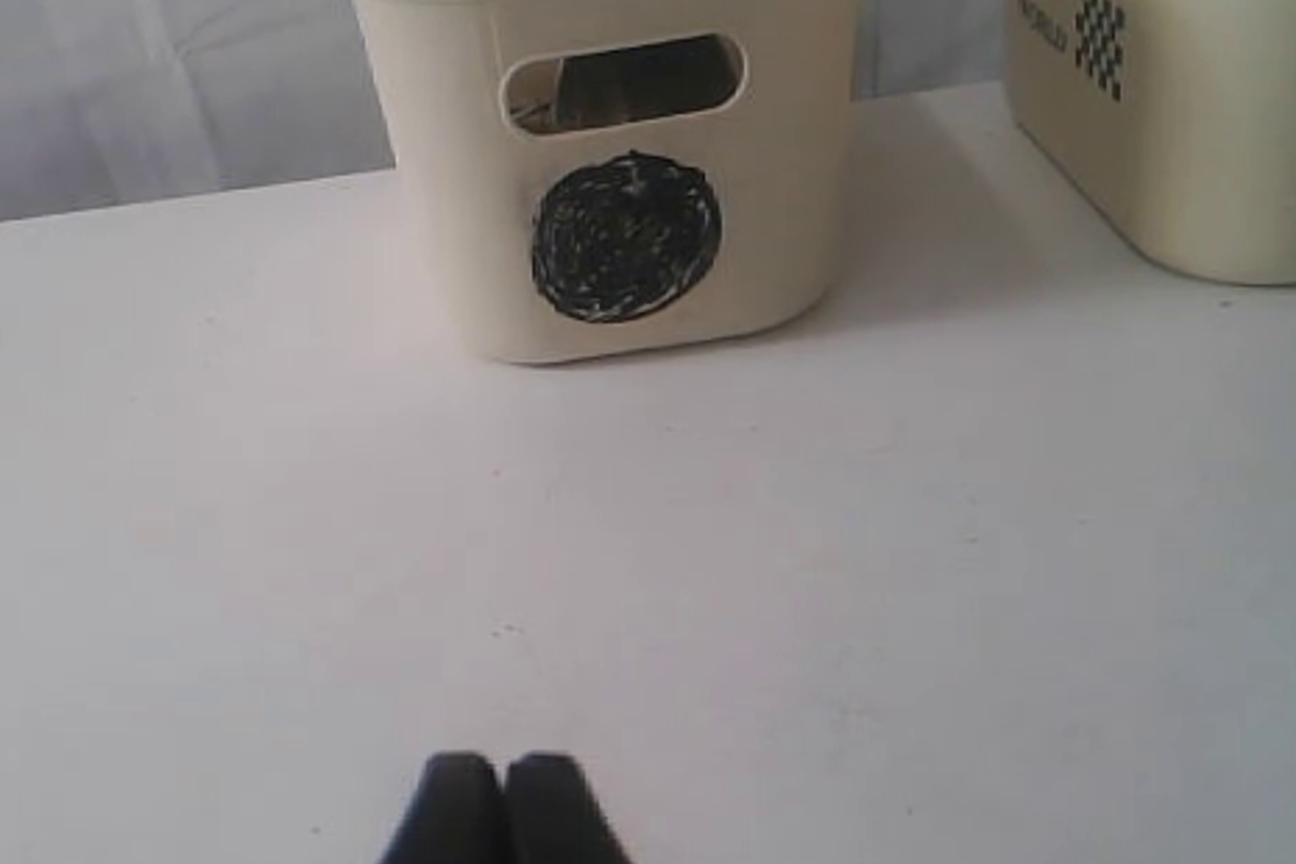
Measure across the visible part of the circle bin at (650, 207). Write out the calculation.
True size: about 15.8 cm
Edges: (388, 121), (848, 121)
Apparent size = 848 - 388 = 460 px
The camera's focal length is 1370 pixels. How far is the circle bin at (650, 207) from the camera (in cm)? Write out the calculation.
Depth = focal length * true size / apparent size = 1370 * 15.8 / 460 = 47.1 cm
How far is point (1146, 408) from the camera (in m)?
0.44
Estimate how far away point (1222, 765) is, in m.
0.32
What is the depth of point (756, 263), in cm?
48.5
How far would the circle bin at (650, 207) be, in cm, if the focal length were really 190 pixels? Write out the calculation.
Depth = focal length * true size / apparent size = 190 * 15.8 / 460 = 6.5 cm
